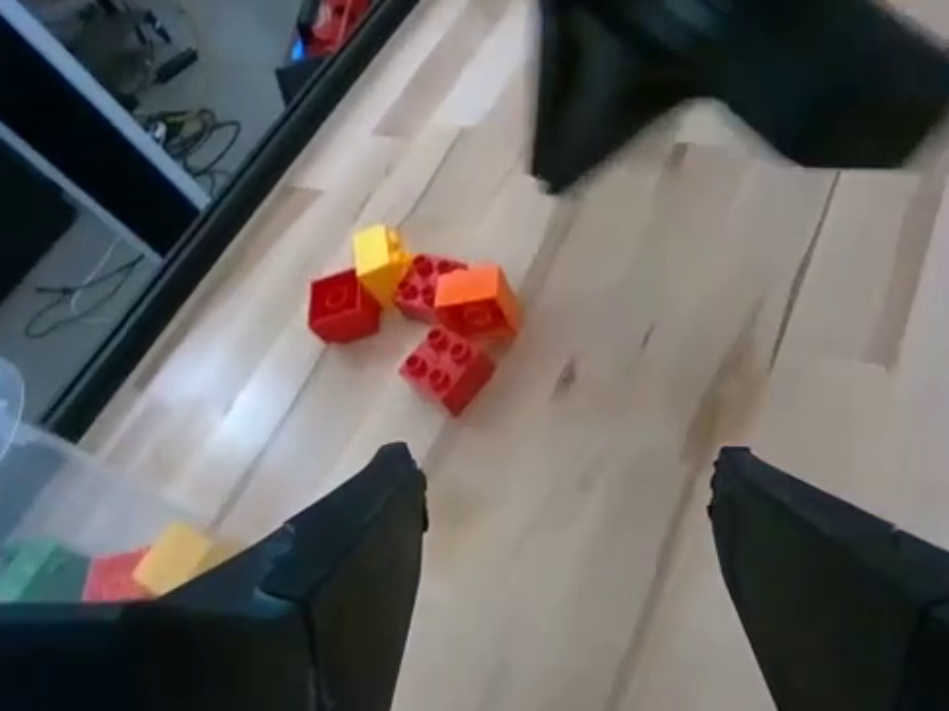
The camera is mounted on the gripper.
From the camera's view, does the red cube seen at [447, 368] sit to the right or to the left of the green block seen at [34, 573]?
Right.

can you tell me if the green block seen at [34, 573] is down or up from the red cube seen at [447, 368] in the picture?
Down.

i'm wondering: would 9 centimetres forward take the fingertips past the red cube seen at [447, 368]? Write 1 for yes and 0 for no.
0

